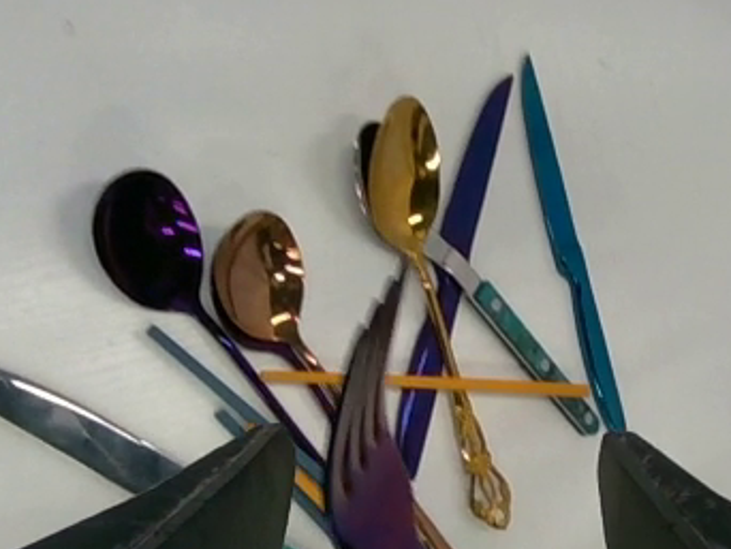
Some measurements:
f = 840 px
Which is nearest the camera out of the point at x=627, y=265 and the point at x=426, y=334? point at x=426, y=334
Could you estimate how far the point at x=131, y=148 is from the camera? (in cm) Digits only. 31.6
distance from camera to the point at x=721, y=131? (in cm) Digits only. 55.7
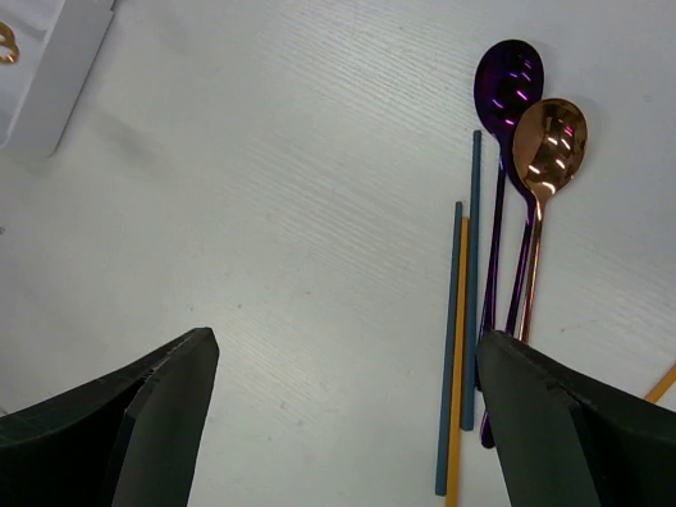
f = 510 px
Which is nearest the camera out of the point at x=30, y=67 and the point at x=270, y=122? point at x=270, y=122
Could you estimate how far the point at x=260, y=187 is from the camera? (in cm) Digits only. 35.4
distance from camera to the point at x=8, y=362? (in cm) Digits only. 42.4
